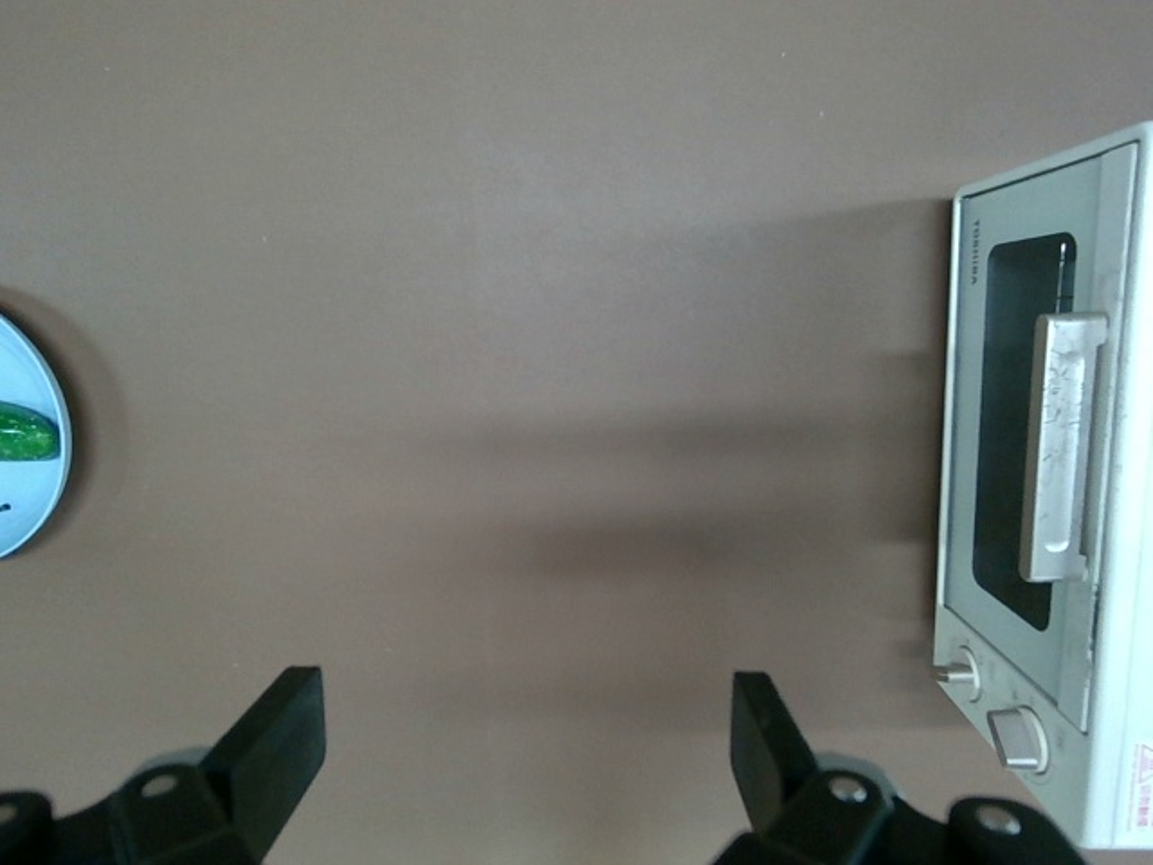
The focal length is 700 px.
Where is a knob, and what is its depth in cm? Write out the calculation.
Pixel: (1020, 732)
Edges: (997, 748), (1045, 733)
Size in pixels = √((1045 - 997)² + (748 - 733)²) = 50 px
True size ≈ 2.7 cm
Distance from the camera = focal length × true size / size in pixels = 700 × 2.7 / 50 = 37.8 cm
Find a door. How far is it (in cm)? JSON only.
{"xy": [988, 471], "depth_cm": 45.0}
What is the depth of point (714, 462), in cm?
54.0
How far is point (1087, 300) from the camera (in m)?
0.341
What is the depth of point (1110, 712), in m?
0.348
